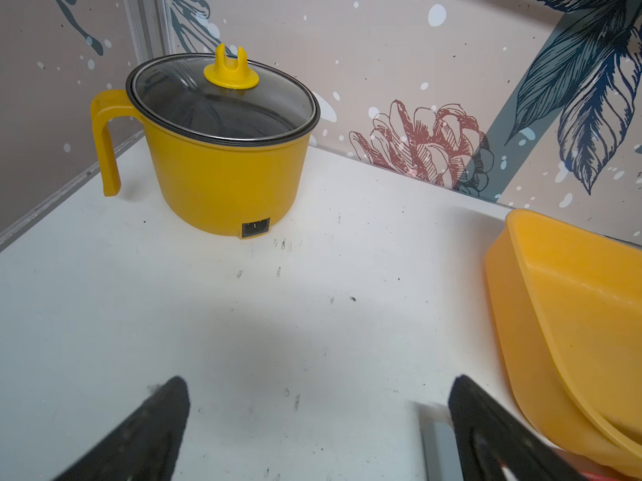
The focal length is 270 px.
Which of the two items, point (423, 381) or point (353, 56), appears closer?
point (423, 381)

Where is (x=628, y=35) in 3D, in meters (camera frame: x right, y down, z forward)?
(0.397, -0.250, 0.349)

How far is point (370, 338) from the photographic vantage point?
26.5 centimetres

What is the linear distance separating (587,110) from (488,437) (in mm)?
543

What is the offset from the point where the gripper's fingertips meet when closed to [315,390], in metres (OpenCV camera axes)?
(-0.004, 0.067, 0.129)

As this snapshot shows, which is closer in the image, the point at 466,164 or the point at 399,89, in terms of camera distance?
the point at 399,89

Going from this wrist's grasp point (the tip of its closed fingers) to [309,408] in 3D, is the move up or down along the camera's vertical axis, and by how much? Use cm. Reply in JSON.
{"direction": "down", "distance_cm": 7.6}

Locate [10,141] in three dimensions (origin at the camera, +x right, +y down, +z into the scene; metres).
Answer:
(-0.328, -0.098, 0.277)

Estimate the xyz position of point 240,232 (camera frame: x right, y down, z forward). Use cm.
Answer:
(-8.7, -0.8, 29.0)

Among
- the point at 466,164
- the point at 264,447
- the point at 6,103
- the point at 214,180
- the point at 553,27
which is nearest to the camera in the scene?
the point at 264,447

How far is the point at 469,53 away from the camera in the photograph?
0.386 meters

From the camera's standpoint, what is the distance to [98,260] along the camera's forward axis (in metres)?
0.250

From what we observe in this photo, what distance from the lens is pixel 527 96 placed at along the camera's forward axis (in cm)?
41.0

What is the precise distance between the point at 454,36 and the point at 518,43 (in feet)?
0.282

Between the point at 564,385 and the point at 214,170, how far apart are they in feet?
1.048

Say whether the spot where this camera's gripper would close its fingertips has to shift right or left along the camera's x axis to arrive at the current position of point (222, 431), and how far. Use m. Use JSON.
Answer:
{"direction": "left", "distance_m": 0.069}

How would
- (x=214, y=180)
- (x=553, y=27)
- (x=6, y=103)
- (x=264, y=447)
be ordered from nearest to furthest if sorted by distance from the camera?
1. (x=264, y=447)
2. (x=214, y=180)
3. (x=6, y=103)
4. (x=553, y=27)

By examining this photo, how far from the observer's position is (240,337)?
0.237m

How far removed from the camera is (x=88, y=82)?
1.124 feet

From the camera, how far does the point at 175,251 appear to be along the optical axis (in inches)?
10.81

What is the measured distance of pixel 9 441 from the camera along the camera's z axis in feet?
0.545

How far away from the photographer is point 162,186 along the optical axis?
0.889 feet

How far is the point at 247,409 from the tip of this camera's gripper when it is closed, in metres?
0.142

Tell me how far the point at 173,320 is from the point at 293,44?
39.9 centimetres

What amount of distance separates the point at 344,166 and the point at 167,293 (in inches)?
12.25

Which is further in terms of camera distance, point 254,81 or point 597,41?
point 597,41

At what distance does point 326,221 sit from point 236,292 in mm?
146
